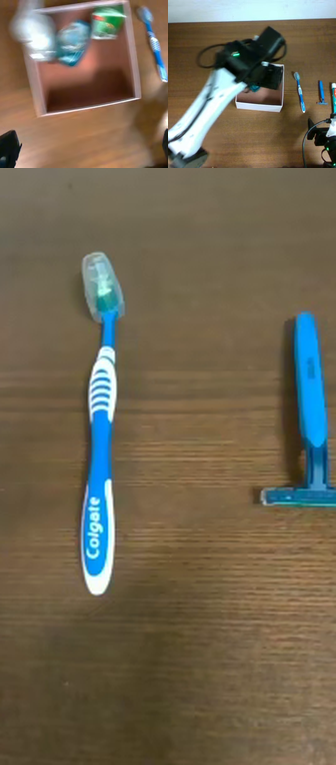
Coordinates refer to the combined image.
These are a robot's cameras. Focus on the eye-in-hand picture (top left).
Operator: I need the approach-axis distance from the fingertips to the teal mouthwash bottle located at column 70, row 43. No need to be exact. Use a full sentence.
Robot: The gripper's remaining advance to be level with the teal mouthwash bottle located at column 70, row 43 is 5 inches.
Operator: how far to the green-and-white packet located at column 106, row 21 from gripper tips in each direction
No need to be exact. Use a full sentence.
Robot: From the current fingertip position, the green-and-white packet located at column 106, row 21 is reached by moving 1 inch right, 2 inches up and 10 inches forward.
Operator: Which way should I jog the tool to line it up with the teal mouthwash bottle located at column 70, row 43, left or right? Use a full sentence.
Robot: To center on the teal mouthwash bottle located at column 70, row 43, the arm must translate left.
Operator: wrist cam says up or down from the gripper's centerline for the teal mouthwash bottle located at column 70, row 43? Use a full sentence.
Robot: In the camera picture, the vertical way to aim at the teal mouthwash bottle located at column 70, row 43 is up.
